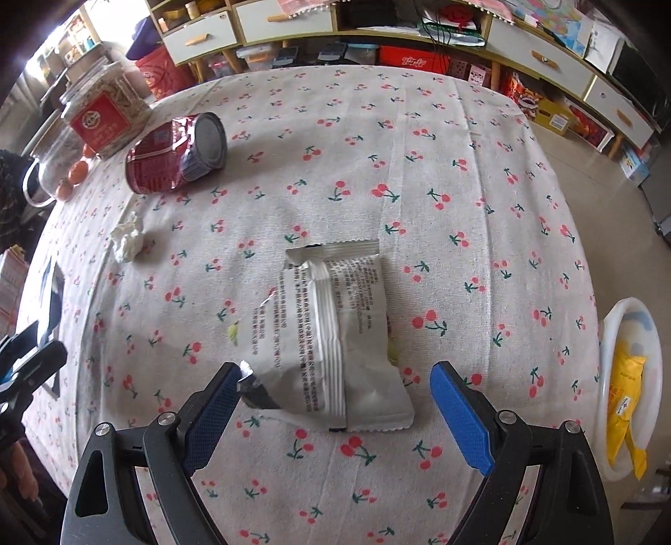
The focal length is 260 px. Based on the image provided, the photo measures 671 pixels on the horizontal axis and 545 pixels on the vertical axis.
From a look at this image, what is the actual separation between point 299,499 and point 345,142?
9.29 inches

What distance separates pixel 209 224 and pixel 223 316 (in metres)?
0.070

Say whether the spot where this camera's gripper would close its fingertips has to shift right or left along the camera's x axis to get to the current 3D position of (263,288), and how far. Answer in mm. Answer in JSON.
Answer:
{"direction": "left", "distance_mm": 43}

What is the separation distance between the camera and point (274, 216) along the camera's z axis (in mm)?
157

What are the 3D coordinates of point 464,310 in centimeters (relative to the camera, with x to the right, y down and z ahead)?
(6.9, 0.8, 12.8)

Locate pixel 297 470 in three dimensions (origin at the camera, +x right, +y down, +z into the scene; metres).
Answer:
(-0.020, 0.090, 0.110)

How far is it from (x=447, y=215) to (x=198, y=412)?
0.539 feet

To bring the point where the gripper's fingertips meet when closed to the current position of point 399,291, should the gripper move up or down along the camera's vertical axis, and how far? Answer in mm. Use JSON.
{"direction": "up", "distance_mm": 38}

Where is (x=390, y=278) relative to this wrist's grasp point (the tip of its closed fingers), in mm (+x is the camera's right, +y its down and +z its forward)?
(28, -46, 8)

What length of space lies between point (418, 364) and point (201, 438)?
0.102 meters

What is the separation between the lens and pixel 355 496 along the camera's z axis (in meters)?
0.103

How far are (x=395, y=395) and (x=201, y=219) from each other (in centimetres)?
16.9

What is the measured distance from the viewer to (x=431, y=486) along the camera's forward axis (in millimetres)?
101

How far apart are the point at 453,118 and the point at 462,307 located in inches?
6.95

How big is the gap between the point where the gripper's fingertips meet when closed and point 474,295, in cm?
8.4

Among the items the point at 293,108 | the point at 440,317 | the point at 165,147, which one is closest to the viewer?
the point at 440,317

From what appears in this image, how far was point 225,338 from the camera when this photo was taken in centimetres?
13.5

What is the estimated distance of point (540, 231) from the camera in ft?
0.463

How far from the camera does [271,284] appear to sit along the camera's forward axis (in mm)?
143

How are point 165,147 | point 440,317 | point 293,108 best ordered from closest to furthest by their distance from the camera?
point 440,317
point 165,147
point 293,108

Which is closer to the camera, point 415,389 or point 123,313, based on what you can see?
point 415,389

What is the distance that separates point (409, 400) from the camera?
0.359 ft

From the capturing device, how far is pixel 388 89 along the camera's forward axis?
19.3 cm

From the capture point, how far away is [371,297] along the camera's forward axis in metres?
0.122

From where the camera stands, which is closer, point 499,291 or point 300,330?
point 300,330

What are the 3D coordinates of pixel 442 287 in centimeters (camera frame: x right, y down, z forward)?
(5.8, -0.4, 13.3)

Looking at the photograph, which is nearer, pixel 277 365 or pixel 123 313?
pixel 277 365
